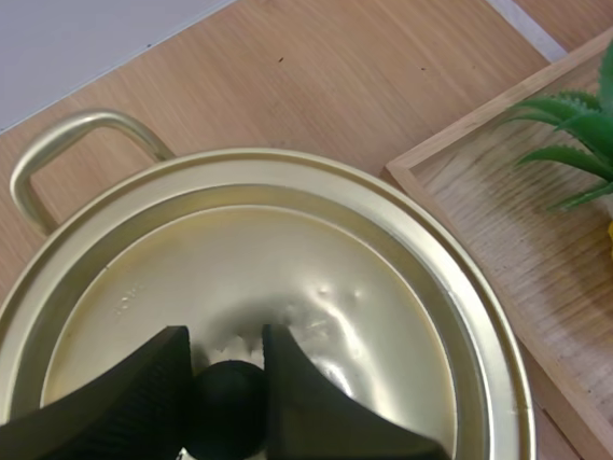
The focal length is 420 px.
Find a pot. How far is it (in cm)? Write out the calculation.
Position in the image: (223, 244)
Opposite edges: (25, 270), (515, 344)
Span in the image = sqrt((515 - 25)^2 + (344 - 270)^2) = 496 px
Physical span: about 15.7 cm
Distance from the camera = focal length * physical span / span in the image = 420 * 15.7 / 496 = 13.3 cm
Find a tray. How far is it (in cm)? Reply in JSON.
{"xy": [544, 260], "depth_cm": 19.7}
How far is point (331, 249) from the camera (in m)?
0.140
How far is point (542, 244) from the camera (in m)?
0.199
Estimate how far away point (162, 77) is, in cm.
24.8
